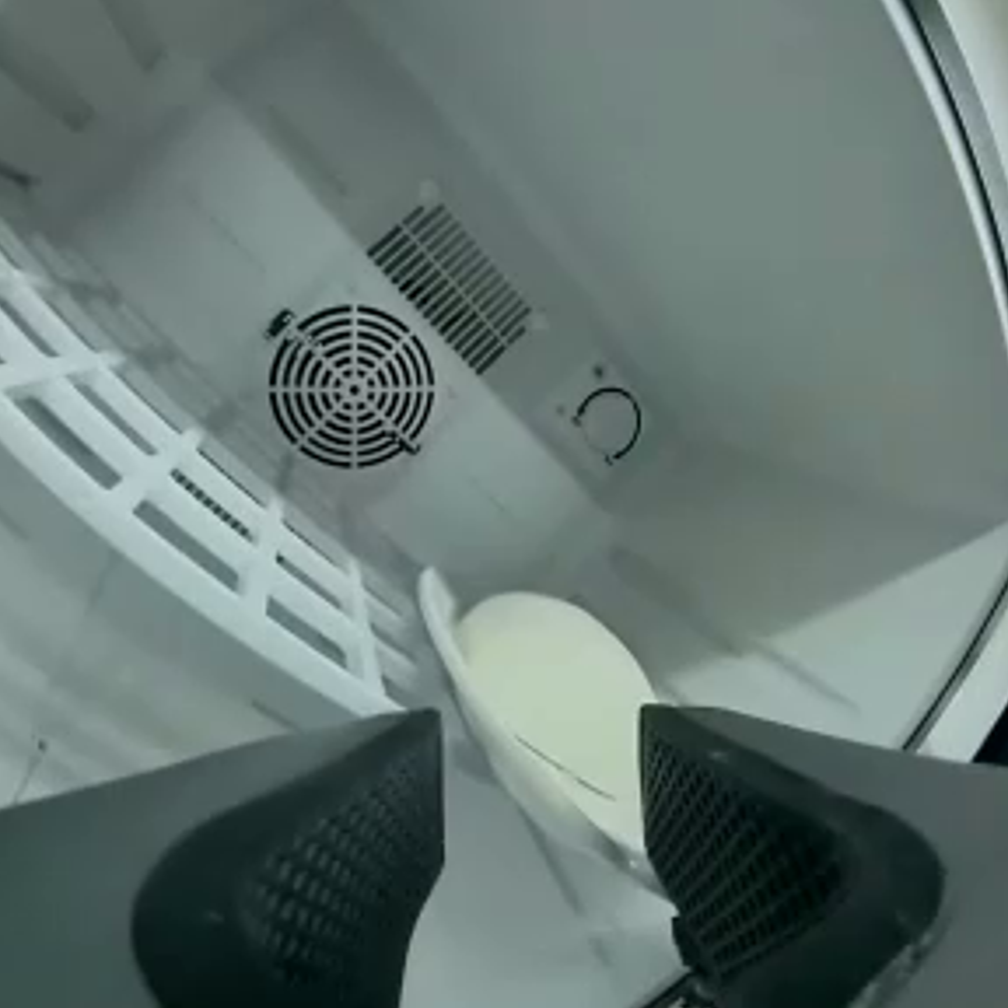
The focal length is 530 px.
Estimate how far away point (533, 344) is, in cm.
28.9
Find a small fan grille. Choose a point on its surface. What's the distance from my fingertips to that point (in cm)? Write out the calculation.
Where the fingertips would meet: at (584, 684), depth ~ 11.0 cm
Small fan grille: at (348, 383), depth ~ 24.1 cm
Forward = object depth - fingertip depth = 24.1 - 11.0 = 13.1 cm
Right of the fingertips ~ -10.3 cm
Down from the fingertips ~ -8.1 cm
Total distance = sqrt(forward**2 + right**2 + down**2) = sqrt(13.1**2 + (-10.3)**2 + (-8.1)**2) = 18.5 cm
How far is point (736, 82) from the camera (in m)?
0.13
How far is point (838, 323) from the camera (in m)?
0.18
